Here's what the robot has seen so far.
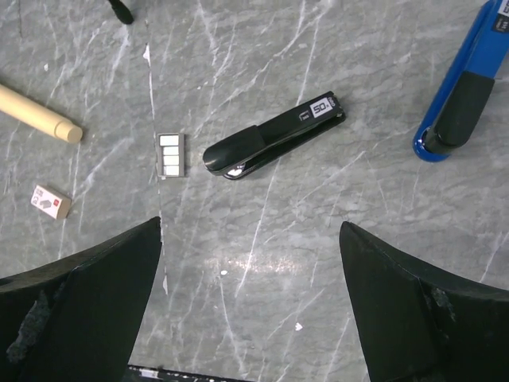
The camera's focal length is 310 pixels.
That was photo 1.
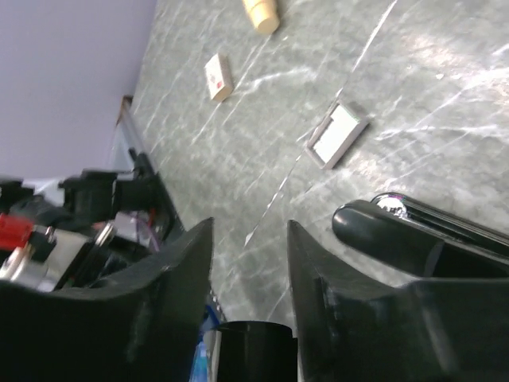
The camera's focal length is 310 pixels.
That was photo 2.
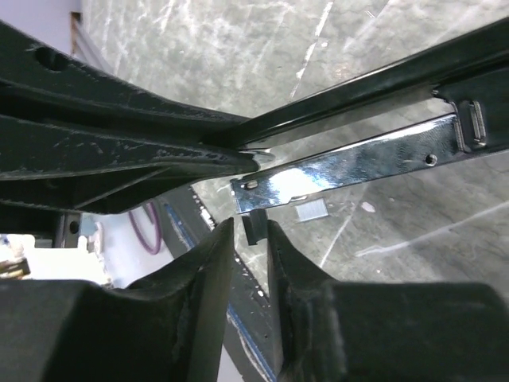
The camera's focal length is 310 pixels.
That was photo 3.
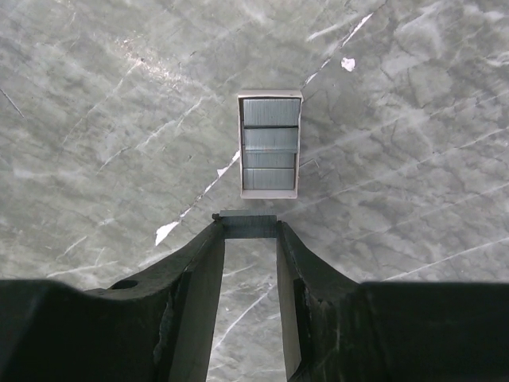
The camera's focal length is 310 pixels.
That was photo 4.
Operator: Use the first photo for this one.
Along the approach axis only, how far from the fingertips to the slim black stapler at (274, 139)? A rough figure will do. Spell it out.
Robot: One hundred fifty millimetres.
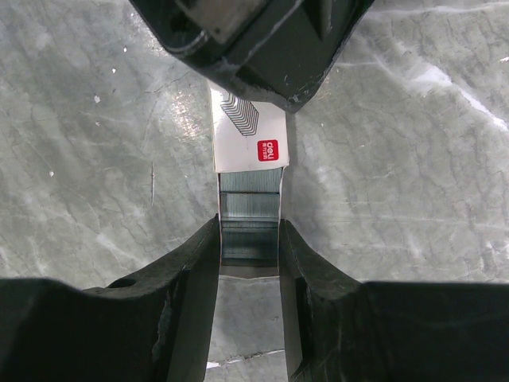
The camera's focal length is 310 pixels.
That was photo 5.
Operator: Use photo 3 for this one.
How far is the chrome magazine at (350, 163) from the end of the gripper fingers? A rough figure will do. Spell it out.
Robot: Sixty-two millimetres.
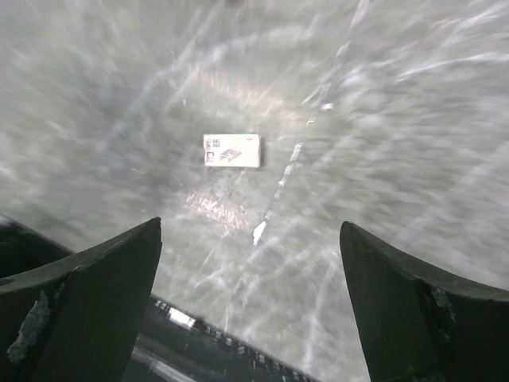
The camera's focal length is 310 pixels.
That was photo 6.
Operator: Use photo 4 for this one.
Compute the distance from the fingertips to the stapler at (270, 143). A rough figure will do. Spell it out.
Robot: Forty-six millimetres.
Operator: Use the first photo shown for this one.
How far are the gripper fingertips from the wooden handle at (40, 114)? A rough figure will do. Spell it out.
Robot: Four hundred twenty-two millimetres.
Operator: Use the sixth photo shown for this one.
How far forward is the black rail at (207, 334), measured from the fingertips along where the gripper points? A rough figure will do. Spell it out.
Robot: Thirteen millimetres.
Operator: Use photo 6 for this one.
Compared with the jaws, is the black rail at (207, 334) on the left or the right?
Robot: Left.
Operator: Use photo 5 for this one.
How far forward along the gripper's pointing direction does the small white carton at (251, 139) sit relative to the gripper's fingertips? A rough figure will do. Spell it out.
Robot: Seventeen millimetres.
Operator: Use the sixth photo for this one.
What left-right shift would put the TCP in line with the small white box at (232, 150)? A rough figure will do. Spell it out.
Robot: Left twenty-two millimetres.
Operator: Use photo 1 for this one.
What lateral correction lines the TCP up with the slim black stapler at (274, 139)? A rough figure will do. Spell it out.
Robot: Right eighteen millimetres.
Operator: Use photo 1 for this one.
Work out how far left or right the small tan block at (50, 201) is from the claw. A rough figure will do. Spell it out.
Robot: Left two hundred ninety-six millimetres.
